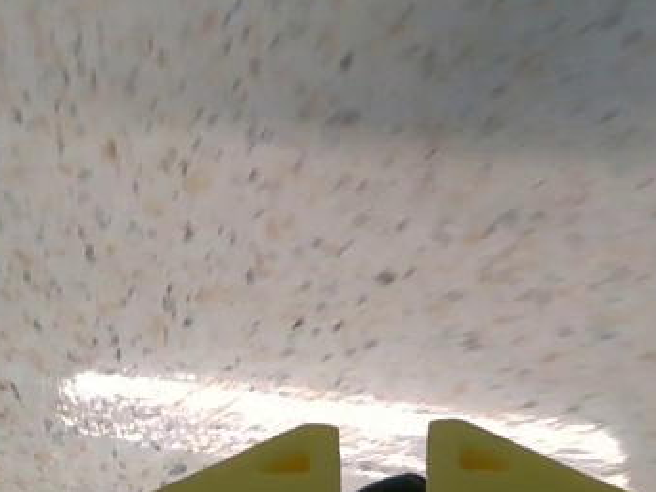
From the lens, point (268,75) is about 0.16 metres away.
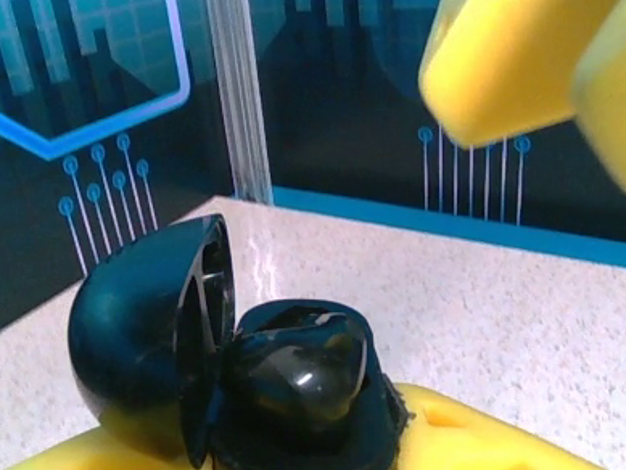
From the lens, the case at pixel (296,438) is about 0.07 metres away.
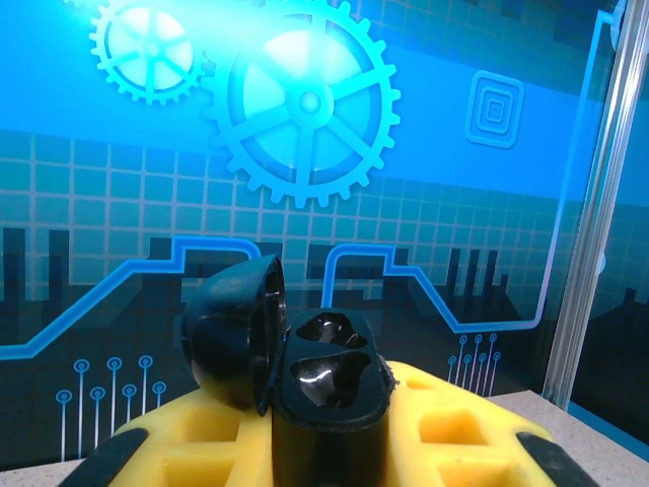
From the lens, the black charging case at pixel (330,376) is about 0.08 metres away.
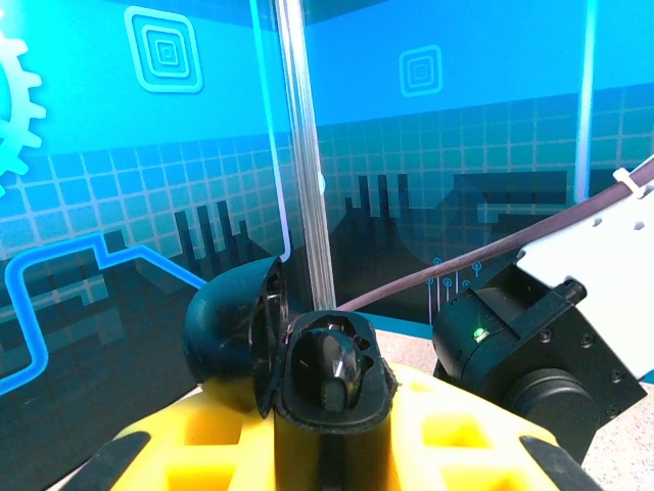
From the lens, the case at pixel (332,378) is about 0.07 metres away.
